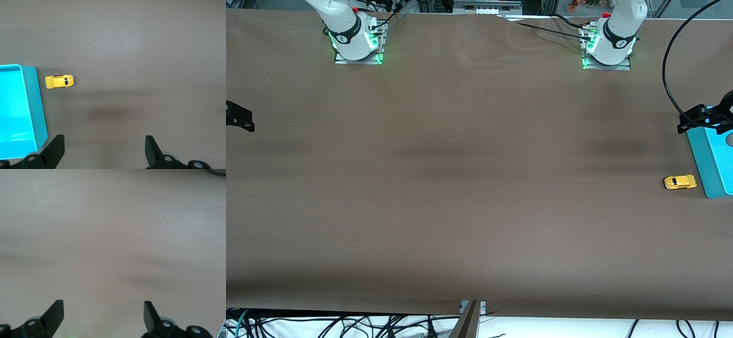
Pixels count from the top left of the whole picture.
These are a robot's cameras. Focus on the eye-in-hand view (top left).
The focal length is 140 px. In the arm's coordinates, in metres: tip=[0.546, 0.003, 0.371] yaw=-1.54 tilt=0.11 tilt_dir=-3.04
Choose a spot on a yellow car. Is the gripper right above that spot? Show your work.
Yellow car: pixel (59, 81)
Going straight down, the gripper lands at: (110, 83)
Gap right in the image ≈ -0.186 m
Gap up in the image ≈ 0.016 m
Image right, in the arm's axes = (cos(yaw), sin(yaw)) = (cos(-1.54), sin(-1.54)) = (0.031, -1.000)
Image up, in the arm's axes = (-sin(yaw), cos(yaw)) = (1.000, 0.031)
Move = gap right · image right + gap up · image up = -0.186 · (0.031, -1.000) + 0.016 · (1.000, 0.031) = (0.010, 0.186) m
New position = tip + move = (0.546, 0.003) + (0.010, 0.186) = (0.556, 0.189) m
Length of the move = √(0.010² + 0.186²) = 0.186 m
Lined up (within 0.02 m)? 0.186 ≥ 0.02, so no
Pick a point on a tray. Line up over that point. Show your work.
Tray: pixel (33, 106)
Going straight down, the gripper lands at: (110, 83)
Gap right in the image ≈ -0.264 m
Gap up in the image ≈ -0.059 m
Image right, in the arm's axes = (cos(yaw), sin(yaw)) = (cos(-1.54), sin(-1.54)) = (0.031, -1.000)
Image up, in the arm's axes = (-sin(yaw), cos(yaw)) = (1.000, 0.031)
Move = gap right · image right + gap up · image up = -0.264 · (0.031, -1.000) + (-0.059) · (1.000, 0.031) = (-0.067, 0.262) m
New position = tip + move = (0.546, 0.003) + (-0.067, 0.262) = (0.479, 0.265) m
Length of the move = √((-0.067)² + 0.262²) = 0.270 m
Lined up to begin with (within 0.02 m)? 0.270 ≥ 0.02, so no
